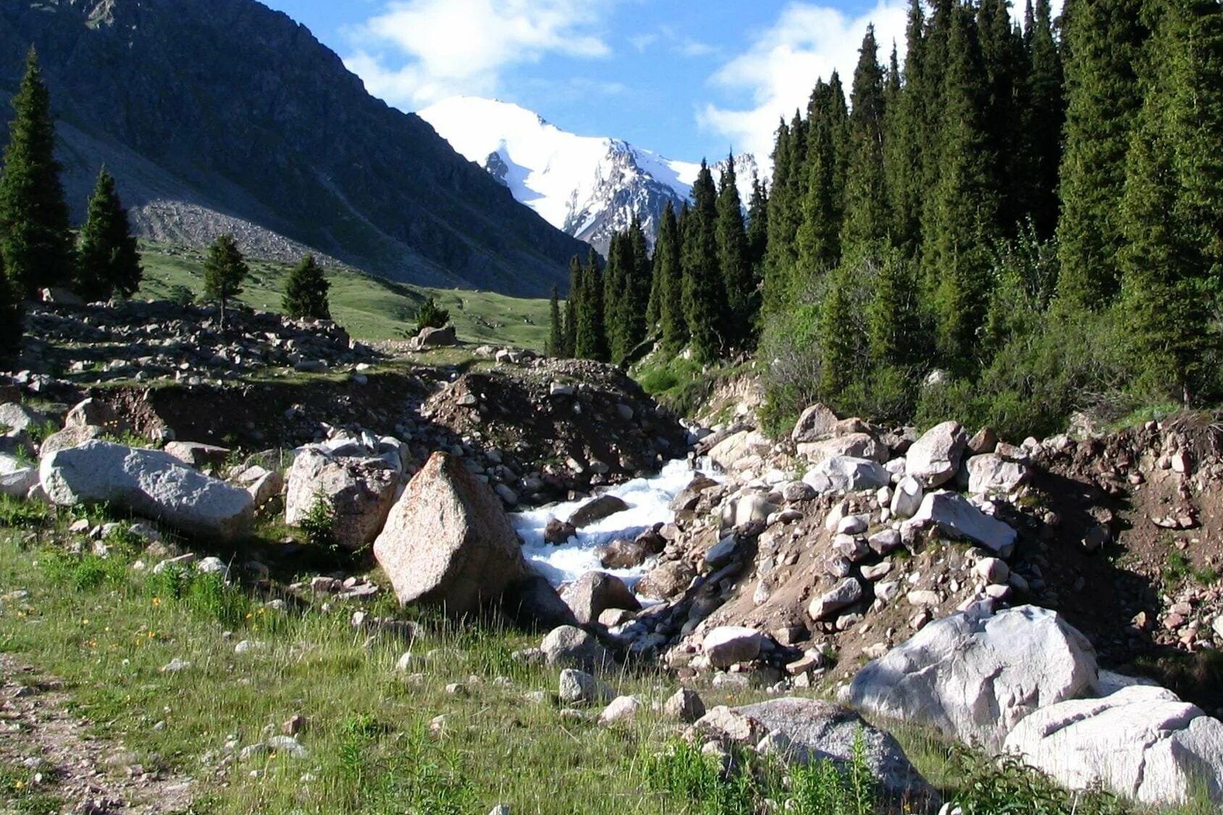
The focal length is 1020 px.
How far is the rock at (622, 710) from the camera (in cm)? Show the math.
Endpoints: (598, 717), (641, 705)
True size: about 37.3 cm
Size in pixels = sqrt((641 - 598)^2 + (717 - 705)^2) = 45 px
Distance = focal length * true size / size in pixels = 1020 * 37.3 / 45 = 845.5 cm
